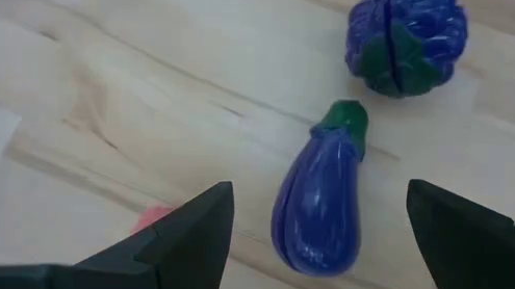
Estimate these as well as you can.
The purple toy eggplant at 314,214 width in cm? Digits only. 2.9
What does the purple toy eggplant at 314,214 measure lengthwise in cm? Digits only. 6.2
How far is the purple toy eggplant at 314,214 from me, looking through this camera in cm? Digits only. 12.5
